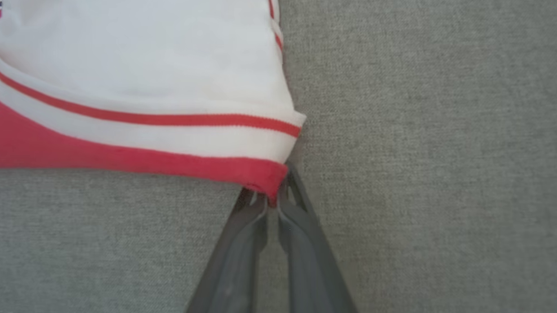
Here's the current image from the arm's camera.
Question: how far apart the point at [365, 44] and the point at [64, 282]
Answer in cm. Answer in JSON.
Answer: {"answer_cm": 16.1}

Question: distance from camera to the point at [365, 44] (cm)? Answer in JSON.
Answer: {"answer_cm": 11.0}

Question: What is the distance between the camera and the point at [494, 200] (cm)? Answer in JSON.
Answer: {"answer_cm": 9.4}

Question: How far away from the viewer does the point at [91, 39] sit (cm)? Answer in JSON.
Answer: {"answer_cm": 11.9}

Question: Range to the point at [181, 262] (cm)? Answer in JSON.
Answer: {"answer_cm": 10.9}

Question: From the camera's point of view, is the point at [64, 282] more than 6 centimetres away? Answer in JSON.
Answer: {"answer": true}

